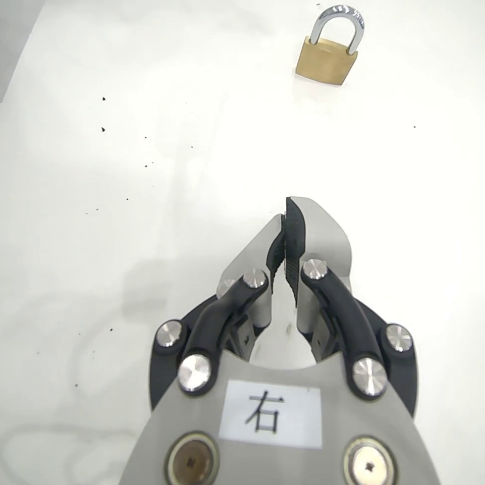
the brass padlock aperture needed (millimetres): 40
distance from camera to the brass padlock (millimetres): 195
